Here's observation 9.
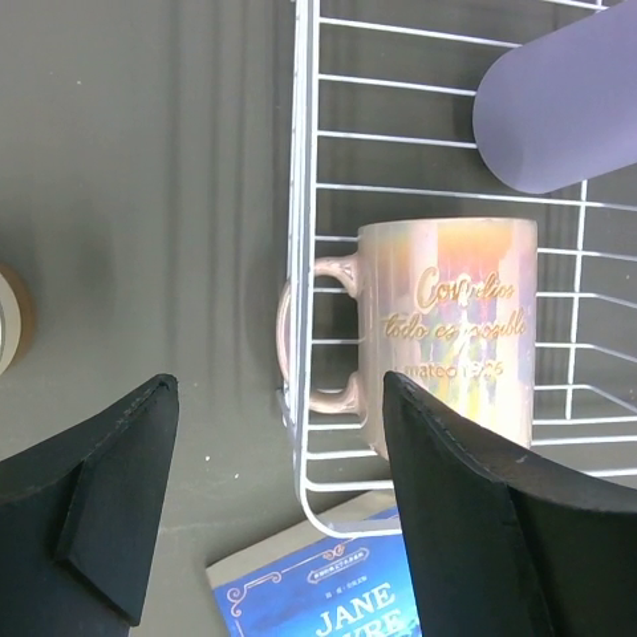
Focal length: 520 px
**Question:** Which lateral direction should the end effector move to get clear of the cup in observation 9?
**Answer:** Left.

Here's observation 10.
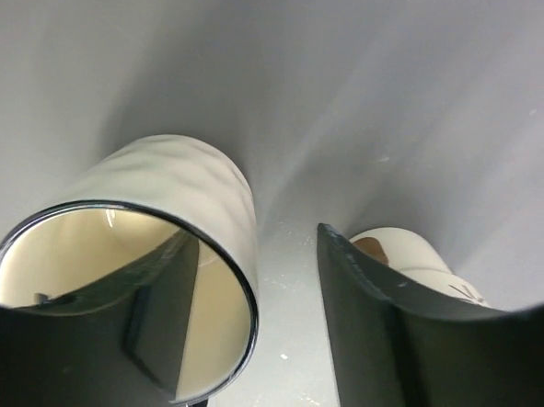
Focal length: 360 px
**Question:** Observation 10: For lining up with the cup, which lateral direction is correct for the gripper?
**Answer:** Right.

